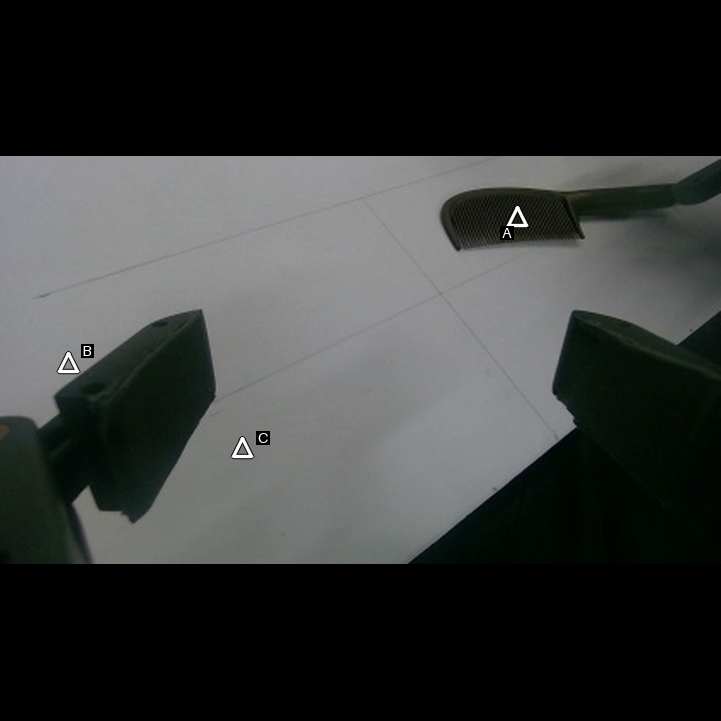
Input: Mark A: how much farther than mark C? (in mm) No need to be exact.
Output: 107
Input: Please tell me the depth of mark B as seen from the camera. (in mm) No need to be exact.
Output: 171
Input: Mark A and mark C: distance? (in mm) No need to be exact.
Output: 251
